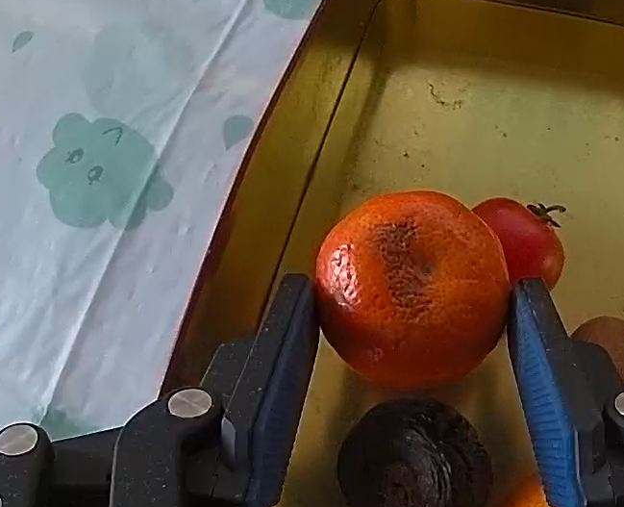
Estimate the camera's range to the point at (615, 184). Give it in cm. ~17.4 cm
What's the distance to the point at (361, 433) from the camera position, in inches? ~5.6 in
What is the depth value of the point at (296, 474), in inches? ~6.4 in
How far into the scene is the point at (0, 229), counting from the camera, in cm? ~21.3 cm
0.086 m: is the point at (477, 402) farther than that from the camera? yes
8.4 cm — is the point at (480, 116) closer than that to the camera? no
